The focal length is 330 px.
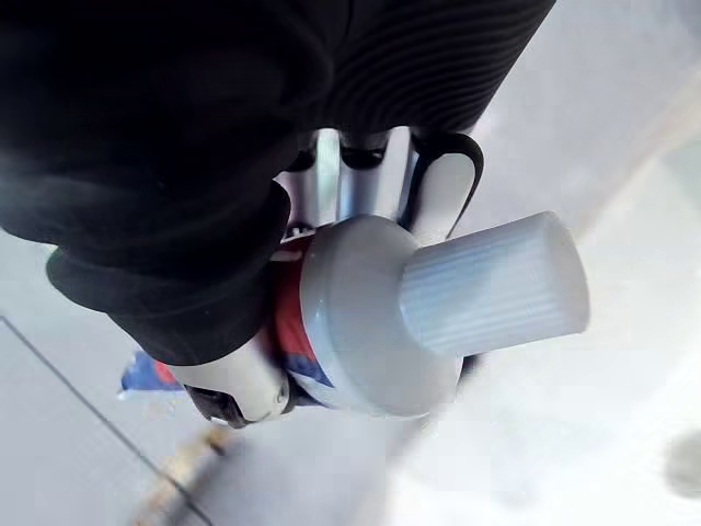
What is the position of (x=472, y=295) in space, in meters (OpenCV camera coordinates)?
(0.029, 0.004, 0.074)

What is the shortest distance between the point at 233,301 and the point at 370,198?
74 millimetres

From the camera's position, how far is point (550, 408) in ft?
1.061

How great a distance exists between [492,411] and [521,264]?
0.351 m

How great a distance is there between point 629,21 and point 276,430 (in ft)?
2.377

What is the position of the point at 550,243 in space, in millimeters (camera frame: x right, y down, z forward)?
(42, -7, 67)

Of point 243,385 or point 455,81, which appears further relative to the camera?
point 243,385

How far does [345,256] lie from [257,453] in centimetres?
55.4

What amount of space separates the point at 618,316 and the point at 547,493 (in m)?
0.179

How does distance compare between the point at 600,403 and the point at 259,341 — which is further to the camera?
the point at 600,403

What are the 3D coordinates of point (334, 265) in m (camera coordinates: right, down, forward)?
(-0.002, -0.003, 0.079)

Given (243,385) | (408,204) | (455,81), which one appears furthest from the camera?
(408,204)

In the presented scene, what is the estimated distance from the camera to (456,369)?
9.3cm

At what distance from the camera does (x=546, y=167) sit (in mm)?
416

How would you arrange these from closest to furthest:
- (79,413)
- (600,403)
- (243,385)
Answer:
(243,385), (600,403), (79,413)

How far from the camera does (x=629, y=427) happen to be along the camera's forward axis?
285mm

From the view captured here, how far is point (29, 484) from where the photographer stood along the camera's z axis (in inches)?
19.54

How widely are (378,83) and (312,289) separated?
0.149 ft

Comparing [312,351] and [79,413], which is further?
[79,413]

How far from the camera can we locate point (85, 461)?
19.69 inches

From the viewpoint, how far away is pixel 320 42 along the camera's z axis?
1.87 inches

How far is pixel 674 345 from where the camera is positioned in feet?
0.904

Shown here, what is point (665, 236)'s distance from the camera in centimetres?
28.7
